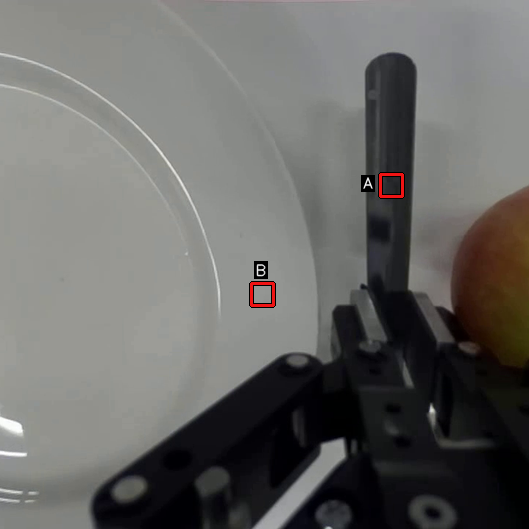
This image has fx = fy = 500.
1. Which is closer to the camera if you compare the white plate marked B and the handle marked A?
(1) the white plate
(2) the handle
2
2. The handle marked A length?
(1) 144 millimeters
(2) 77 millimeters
2
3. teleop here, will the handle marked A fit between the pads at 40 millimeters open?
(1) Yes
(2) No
1
